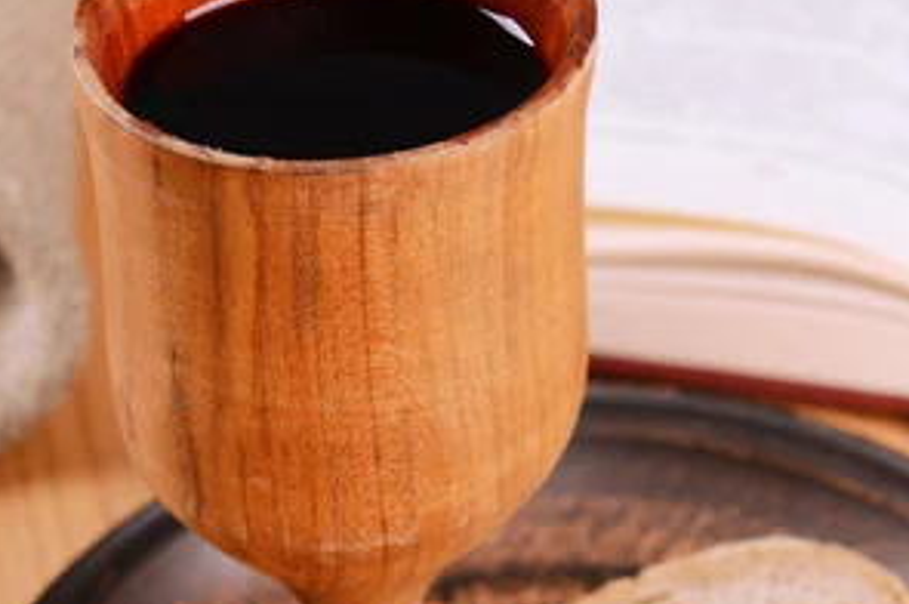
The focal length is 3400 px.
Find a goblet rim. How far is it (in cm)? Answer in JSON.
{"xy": [362, 161], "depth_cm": 44.3}
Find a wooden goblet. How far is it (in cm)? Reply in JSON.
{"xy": [352, 417], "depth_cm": 46.5}
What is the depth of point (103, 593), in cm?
58.9
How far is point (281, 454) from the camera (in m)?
0.469
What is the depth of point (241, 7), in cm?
48.7
